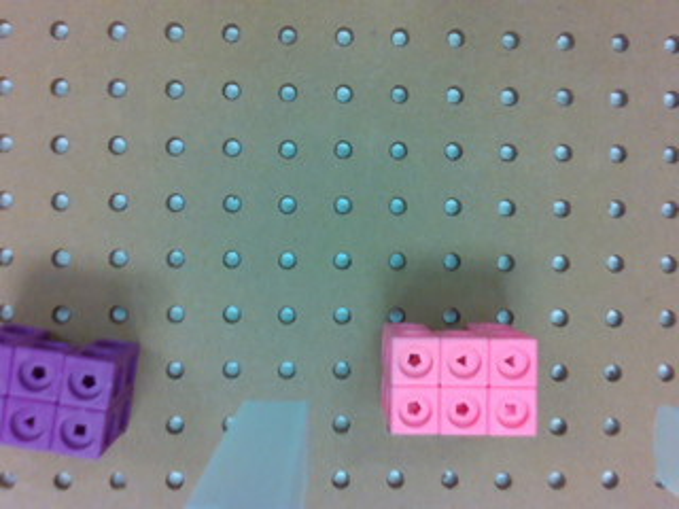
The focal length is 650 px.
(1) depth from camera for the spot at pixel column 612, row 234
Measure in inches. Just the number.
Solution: 11.3
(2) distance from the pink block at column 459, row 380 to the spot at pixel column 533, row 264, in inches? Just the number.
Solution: 2.8
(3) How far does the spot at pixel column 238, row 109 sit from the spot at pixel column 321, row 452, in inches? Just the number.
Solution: 6.0
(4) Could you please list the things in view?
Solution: Pink blocks, purple blocks, pegboard, gripper fingers
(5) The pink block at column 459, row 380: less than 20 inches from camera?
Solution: yes
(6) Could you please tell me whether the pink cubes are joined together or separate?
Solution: Joined together
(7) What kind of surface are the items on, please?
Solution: A brown board with rows of holes
